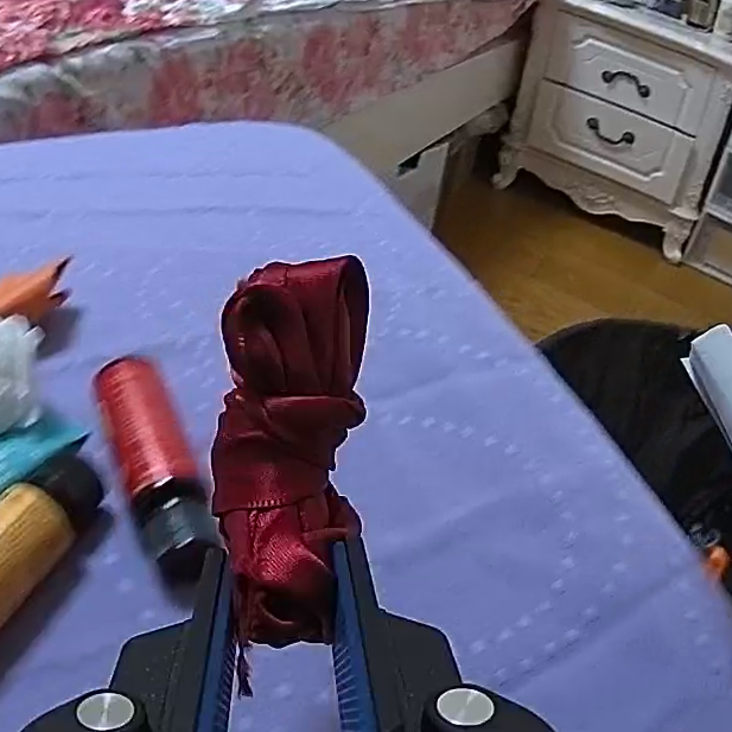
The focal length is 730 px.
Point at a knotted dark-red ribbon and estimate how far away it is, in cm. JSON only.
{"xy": [294, 318], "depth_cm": 11.9}
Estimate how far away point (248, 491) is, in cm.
12.0
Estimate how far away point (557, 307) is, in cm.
143.5
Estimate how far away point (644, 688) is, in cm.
16.9
